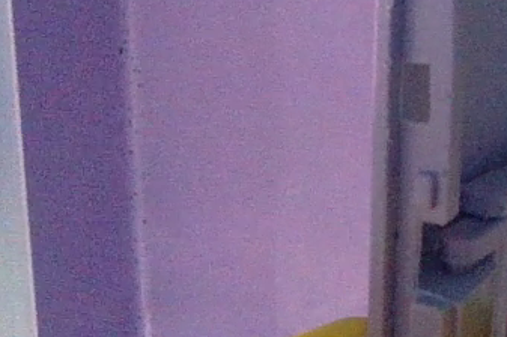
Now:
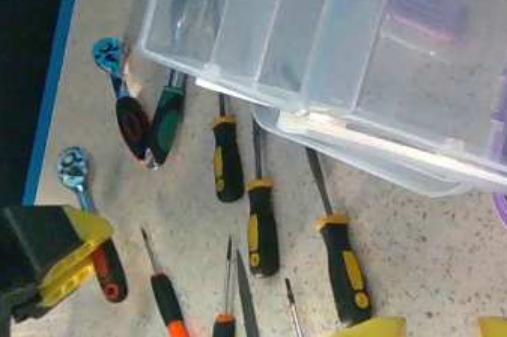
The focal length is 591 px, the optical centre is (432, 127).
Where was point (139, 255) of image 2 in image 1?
out of view
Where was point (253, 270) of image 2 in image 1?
out of view
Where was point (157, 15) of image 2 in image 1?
out of view
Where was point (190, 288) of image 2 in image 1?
out of view
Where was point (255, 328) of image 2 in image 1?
out of view
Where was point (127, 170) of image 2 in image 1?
out of view
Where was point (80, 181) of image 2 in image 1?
out of view
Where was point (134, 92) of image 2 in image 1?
out of view
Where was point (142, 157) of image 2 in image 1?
out of view
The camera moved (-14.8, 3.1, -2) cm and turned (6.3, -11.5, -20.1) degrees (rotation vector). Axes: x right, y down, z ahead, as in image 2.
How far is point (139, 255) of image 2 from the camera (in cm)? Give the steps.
Same point in image 1: out of view, so can't triangulate
Depth ≈ 47.6 cm
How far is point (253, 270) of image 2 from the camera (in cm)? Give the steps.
Same point in image 1: out of view, so can't triangulate
Depth ≈ 35.8 cm
